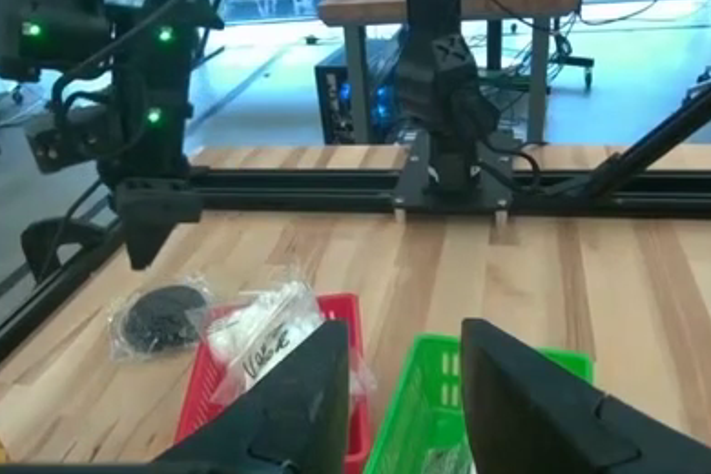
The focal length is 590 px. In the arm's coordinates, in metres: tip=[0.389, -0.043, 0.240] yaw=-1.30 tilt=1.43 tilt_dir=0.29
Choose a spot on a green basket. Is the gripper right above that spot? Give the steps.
Green basket: at (422, 427)
Spot straight below the gripper: below the picture
Error right in the picture ≈ 0.007 m
Error up in the picture ≈ 0.198 m
Picture right, in the arm's axes = (cos(yaw), sin(yaw)) = (cos(-1.30), sin(-1.30)) = (0.267, -0.964)
Picture up, in the arm's axes = (-sin(yaw), cos(yaw)) = (0.964, 0.267)
Move = error right × picture right + error up × picture up = 0.007 × (0.267, -0.964) + 0.198 × (0.964, 0.267) = (0.193, 0.046) m
Target = tip + move = (0.389, -0.043) + (0.193, 0.046) = (0.582, 0.003) m
Distance to move = √(0.193² + 0.046²) = 0.198 m
Lined up (within 0.02 m)? 0.198 ≥ 0.02, so no
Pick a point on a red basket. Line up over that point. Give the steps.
Red basket: at (338, 303)
Spot straight below the gripper: below the picture
Error right in the picture ≈ -0.046 m
Error up in the picture ≈ 0.285 m
Picture right, in the arm's axes = (cos(yaw), sin(yaw)) = (cos(-1.30), sin(-1.30)) = (0.267, -0.964)
Picture up, in the arm's axes = (-sin(yaw), cos(yaw)) = (0.964, 0.267)
Move = error right × picture right + error up × picture up = -0.046 × (0.267, -0.964) + 0.285 × (0.964, 0.267) = (0.262, 0.120) m
Target = tip + move = (0.389, -0.043) + (0.262, 0.120) = (0.651, 0.077) m
Distance to move = √(0.262² + 0.120²) = 0.288 m
Lined up to begin with (within 0.02 m)? 0.288 ≥ 0.02, so no
